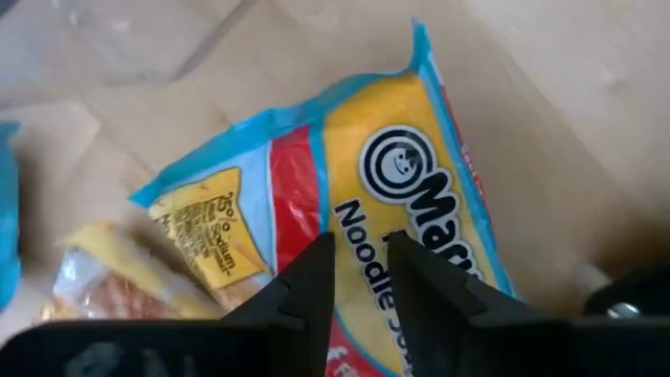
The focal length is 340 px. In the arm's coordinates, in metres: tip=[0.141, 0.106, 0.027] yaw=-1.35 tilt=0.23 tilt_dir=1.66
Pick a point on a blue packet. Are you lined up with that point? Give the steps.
Blue packet: at (408, 198)
Spot straight below the gripper: (366, 245)
Offset right in the picture ≈ 0.012 m
Offset up in the picture ≈ 0.018 m
Picture right, in the arm's axes = (cos(yaw), sin(yaw)) = (cos(-1.35), sin(-1.35)) = (0.219, -0.976)
Picture up, in the arm's axes = (-sin(yaw), cos(yaw)) = (0.976, 0.219)
Move = offset right × picture right + offset up × picture up = 0.012 × (0.219, -0.976) + 0.018 × (0.976, 0.219) = (0.020, -0.008) m
Target = tip + move = (0.141, 0.106) + (0.020, -0.008) = (0.161, 0.098) m
Length of the move = √(0.020² + (-0.008)²) = 0.022 m
Lined up (within 0.02 m)? 0.022 ≥ 0.02, so no
